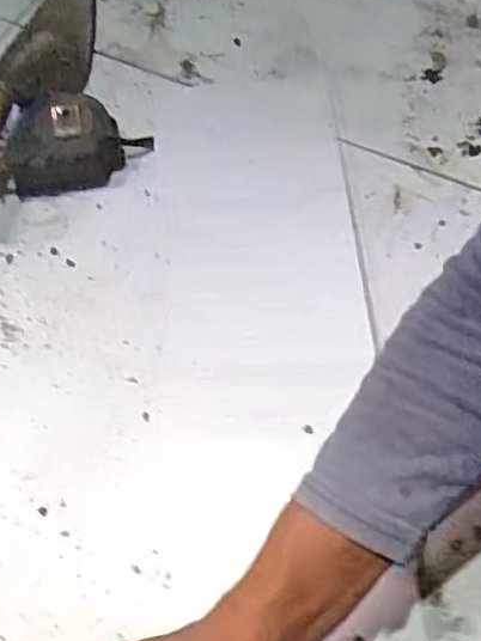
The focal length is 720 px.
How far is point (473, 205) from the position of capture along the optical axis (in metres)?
0.63

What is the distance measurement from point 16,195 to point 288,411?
31.3cm

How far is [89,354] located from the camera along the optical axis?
56.5 cm

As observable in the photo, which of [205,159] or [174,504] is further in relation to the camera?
[205,159]

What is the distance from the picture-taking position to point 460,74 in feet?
2.29

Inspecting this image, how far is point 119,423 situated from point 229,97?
33.1cm

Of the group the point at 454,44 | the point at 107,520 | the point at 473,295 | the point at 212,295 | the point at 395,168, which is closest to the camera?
the point at 473,295

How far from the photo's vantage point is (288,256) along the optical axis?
1.973 ft

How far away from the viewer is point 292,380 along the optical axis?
544 mm

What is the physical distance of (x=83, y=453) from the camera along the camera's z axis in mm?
530

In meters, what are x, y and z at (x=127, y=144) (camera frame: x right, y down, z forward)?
(-0.102, -0.159, 0.644)

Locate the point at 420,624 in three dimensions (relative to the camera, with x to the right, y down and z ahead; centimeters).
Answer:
(11.6, 19.7, 47.3)

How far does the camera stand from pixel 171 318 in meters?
0.57

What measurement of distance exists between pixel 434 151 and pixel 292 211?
147 millimetres

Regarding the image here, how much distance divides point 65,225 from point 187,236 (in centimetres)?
10.8

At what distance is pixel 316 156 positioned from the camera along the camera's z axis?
2.120ft

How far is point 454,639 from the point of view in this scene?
473 millimetres

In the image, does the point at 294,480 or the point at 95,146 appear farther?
the point at 95,146

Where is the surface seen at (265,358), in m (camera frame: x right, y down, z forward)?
(0.018, 0.029, 0.556)

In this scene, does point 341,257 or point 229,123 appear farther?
point 229,123

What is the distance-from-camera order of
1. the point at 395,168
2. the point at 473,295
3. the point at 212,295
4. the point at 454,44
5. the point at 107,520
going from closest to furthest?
1. the point at 473,295
2. the point at 107,520
3. the point at 212,295
4. the point at 395,168
5. the point at 454,44

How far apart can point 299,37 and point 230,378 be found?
0.37 m

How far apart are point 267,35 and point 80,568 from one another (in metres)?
0.53
